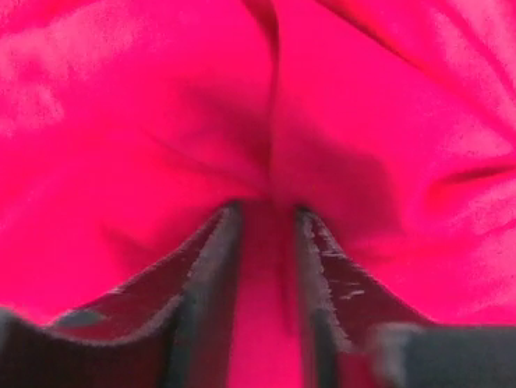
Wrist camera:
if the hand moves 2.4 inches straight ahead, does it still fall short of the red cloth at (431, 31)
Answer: nope
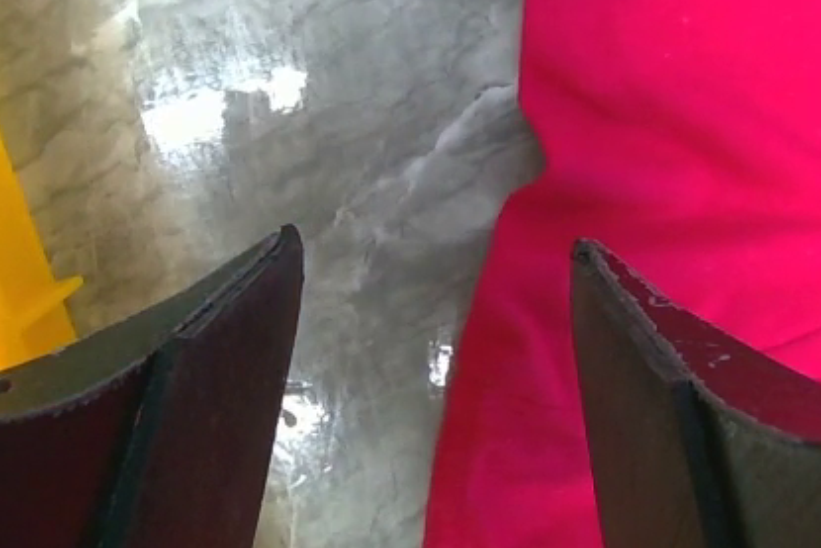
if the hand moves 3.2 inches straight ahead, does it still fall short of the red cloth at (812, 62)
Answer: nope
